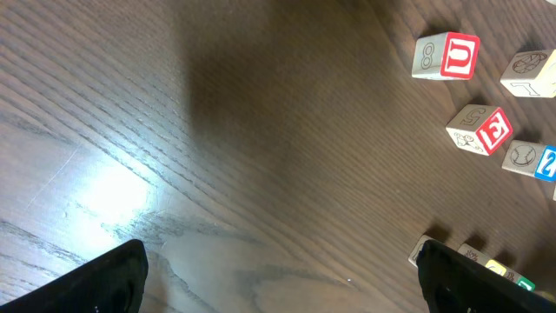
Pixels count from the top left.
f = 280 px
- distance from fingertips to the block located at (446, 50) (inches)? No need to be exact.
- 8 inches.
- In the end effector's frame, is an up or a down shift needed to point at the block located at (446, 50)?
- Up.
